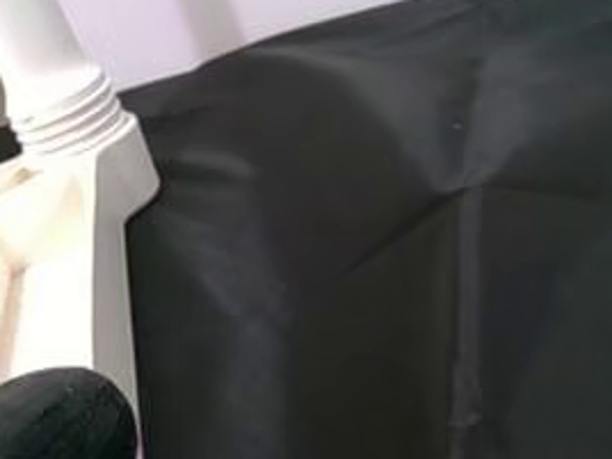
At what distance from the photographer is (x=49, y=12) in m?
0.394

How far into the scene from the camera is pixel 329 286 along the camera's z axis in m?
0.333

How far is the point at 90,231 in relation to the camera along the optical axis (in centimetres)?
36.2

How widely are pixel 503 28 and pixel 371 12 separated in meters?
0.095

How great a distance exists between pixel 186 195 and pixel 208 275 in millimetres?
82

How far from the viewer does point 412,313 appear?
302 millimetres

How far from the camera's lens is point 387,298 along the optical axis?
0.314 metres

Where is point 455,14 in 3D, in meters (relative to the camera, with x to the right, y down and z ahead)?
(0.085, -0.122, 0.531)

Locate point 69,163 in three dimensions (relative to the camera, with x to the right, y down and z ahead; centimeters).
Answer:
(-10.2, -2.8, 39.9)

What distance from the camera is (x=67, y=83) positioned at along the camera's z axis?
1.308 feet

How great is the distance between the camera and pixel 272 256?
364mm

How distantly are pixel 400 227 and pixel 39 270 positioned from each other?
0.470 ft

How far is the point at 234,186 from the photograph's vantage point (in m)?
0.431

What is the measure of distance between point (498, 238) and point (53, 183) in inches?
7.40

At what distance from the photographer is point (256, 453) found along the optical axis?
0.827 feet

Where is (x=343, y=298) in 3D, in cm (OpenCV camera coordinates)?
(1.3, 2.4, 32.2)
